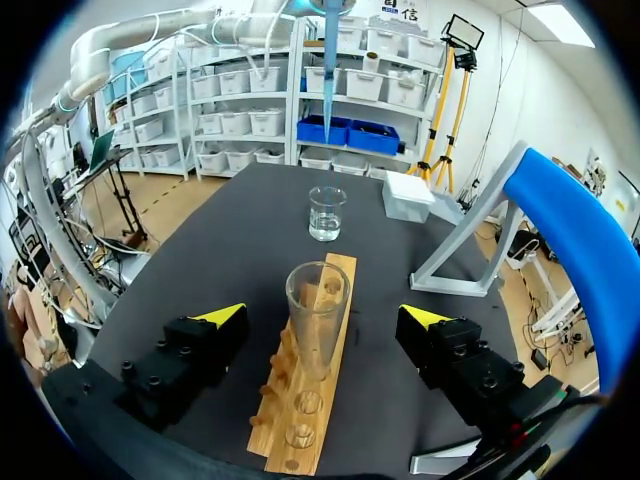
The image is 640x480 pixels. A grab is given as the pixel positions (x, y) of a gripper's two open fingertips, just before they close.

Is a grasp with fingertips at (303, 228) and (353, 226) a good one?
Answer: No

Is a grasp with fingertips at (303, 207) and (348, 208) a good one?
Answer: Yes

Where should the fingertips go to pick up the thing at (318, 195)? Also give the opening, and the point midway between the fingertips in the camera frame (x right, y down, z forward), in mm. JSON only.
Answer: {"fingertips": [[303, 207], [349, 212]], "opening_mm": 84, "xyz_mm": [4, -42, 376]}

